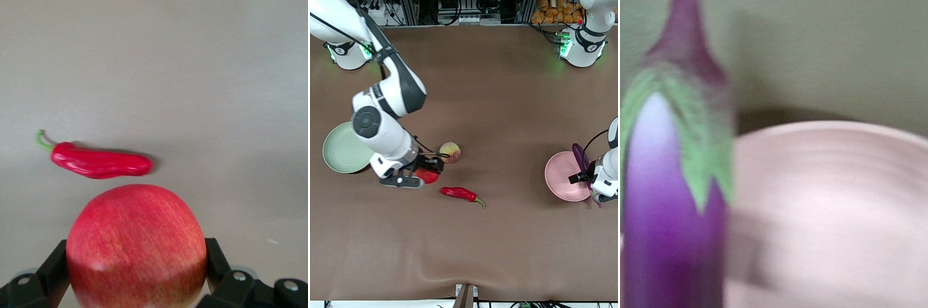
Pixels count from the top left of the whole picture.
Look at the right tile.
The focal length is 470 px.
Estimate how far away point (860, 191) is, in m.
0.20
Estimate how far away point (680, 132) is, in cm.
13.2
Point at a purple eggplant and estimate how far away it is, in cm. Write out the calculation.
Location: (671, 266)
Endpoints: (621, 227), (723, 228)
Size in pixels = √((723 - 621)² + (228 - 227)²) = 102 px
Real size ≈ 3.1 cm
Distance from the camera = focal length × real size / size in pixels = 470 × 3.1 / 102 = 14.3 cm
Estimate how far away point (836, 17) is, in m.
0.19
